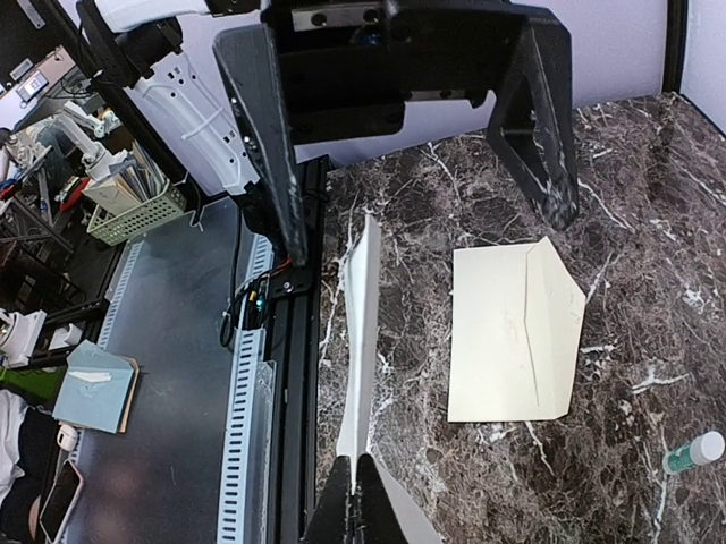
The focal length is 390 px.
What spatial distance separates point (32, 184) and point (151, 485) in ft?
11.77

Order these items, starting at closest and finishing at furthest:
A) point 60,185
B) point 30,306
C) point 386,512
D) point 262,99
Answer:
point 386,512 → point 262,99 → point 30,306 → point 60,185

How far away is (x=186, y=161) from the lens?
0.71 m

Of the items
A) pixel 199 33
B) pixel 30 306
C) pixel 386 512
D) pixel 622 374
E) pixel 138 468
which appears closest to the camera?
pixel 386 512

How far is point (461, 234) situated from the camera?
500mm

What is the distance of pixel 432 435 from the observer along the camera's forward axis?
0.36m

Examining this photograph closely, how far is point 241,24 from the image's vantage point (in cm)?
49.4

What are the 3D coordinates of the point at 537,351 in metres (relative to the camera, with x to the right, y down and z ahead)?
(0.193, 0.082, 0.371)

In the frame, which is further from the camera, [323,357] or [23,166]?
[23,166]

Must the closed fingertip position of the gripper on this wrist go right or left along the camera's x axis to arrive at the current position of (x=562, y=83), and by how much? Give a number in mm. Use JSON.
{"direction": "right", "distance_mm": 75}

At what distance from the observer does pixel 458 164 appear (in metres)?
0.58

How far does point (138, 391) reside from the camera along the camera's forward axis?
542mm

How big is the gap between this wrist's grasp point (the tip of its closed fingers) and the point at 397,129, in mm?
140

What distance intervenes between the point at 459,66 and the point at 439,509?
35.9 cm

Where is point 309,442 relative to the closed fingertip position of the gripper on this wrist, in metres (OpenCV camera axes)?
(-0.049, 0.137, 0.311)

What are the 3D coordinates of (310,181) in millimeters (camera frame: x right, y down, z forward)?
(-75, -164, 683)

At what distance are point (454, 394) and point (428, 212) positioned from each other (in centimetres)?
26.8

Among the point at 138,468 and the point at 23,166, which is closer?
the point at 138,468

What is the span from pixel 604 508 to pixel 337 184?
598 mm

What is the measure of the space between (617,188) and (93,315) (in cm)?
97.9

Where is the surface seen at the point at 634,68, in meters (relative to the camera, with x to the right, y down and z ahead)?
(0.529, -0.384, 0.526)

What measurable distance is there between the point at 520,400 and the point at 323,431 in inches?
8.37

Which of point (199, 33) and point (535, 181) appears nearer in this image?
point (535, 181)

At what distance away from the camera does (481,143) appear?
1.936 ft

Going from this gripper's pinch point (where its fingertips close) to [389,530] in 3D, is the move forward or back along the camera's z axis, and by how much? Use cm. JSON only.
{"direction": "back", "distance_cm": 3.3}

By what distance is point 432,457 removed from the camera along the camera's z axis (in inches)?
13.83

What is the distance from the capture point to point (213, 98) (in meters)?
0.41
